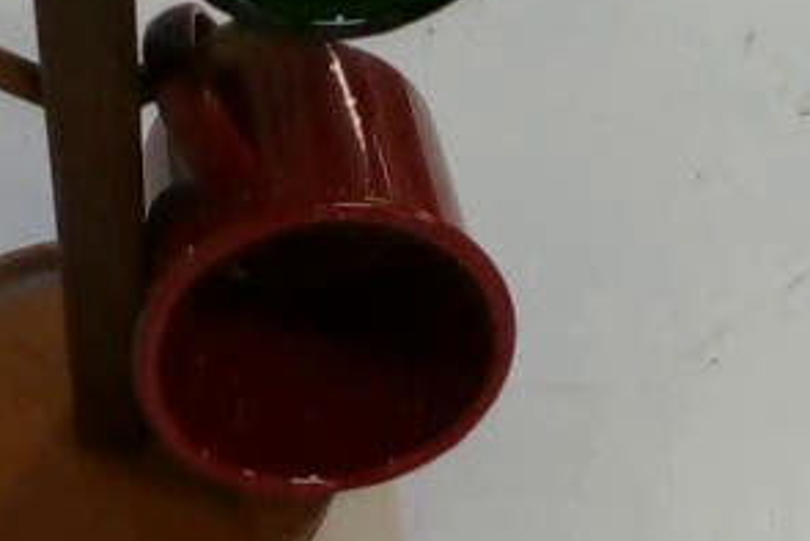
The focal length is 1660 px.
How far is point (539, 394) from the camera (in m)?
0.546
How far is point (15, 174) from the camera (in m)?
0.597
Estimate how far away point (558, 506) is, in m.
0.515
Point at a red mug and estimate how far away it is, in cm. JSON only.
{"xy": [325, 319], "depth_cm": 51.3}
